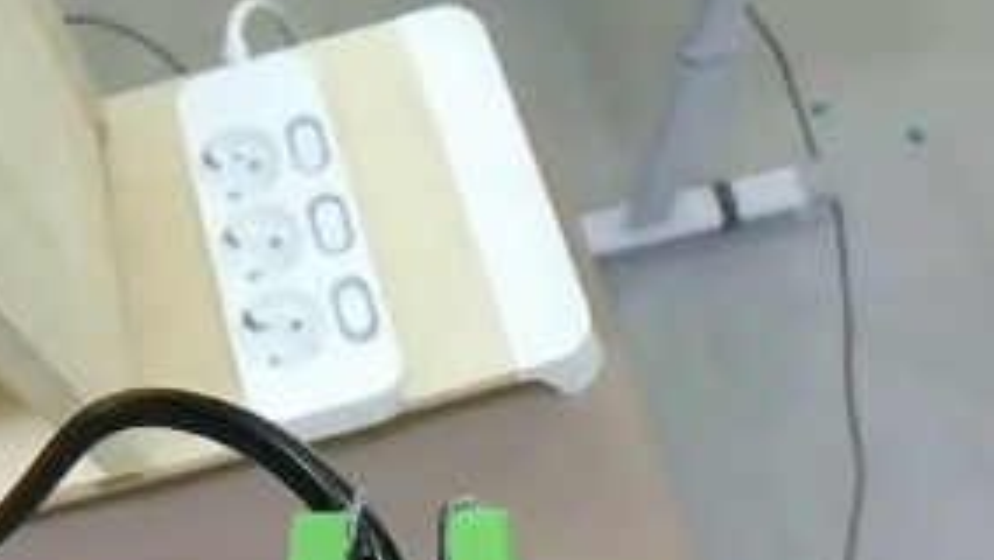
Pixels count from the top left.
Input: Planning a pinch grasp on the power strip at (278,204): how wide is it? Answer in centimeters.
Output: 6.8 cm.
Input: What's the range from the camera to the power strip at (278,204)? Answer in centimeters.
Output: 56.5 cm.
